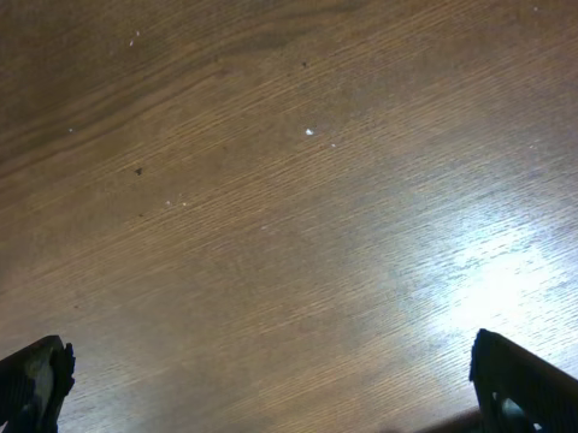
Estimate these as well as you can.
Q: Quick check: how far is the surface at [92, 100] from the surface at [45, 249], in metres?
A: Approx. 0.115 m.
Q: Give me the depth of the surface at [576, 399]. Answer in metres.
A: Approx. 0.067 m.
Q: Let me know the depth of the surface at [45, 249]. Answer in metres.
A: Approx. 0.274 m.
